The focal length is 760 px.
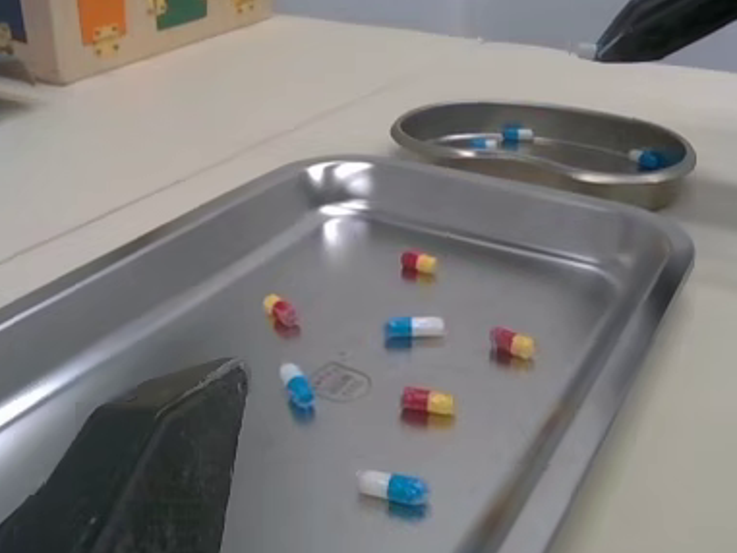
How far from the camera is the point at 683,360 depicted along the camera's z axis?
0.278m

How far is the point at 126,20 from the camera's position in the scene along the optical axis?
65.2cm

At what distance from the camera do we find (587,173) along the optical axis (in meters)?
0.379

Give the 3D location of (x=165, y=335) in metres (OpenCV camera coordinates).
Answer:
(-0.078, 0.024, 0.307)

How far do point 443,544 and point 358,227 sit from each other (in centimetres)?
20.7

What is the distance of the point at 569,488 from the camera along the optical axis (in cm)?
18.9

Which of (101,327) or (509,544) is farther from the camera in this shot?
(101,327)

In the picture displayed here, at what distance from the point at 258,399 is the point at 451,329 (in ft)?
0.271

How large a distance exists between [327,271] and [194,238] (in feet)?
0.193

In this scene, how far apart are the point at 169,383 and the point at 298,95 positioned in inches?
20.38

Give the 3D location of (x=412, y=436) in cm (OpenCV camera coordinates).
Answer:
(1.5, 5.3, 24.8)

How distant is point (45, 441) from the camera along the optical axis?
254mm

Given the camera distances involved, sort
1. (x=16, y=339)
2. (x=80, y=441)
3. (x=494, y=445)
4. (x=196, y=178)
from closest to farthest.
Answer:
(x=80, y=441) < (x=494, y=445) < (x=16, y=339) < (x=196, y=178)

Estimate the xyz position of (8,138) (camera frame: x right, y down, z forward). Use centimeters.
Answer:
(-22.9, -8.8, 51.7)

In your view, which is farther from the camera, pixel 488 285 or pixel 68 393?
pixel 488 285

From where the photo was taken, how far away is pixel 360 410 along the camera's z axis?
0.261m

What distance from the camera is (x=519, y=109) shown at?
1.626 ft

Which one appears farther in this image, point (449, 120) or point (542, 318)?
point (449, 120)

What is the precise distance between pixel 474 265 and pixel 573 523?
158 millimetres

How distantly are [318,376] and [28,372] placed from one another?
0.099 meters

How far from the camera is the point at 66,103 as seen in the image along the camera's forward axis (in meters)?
0.574

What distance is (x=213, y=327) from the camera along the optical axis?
0.312 meters

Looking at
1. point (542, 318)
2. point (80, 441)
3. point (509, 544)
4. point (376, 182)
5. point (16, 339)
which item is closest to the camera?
point (80, 441)
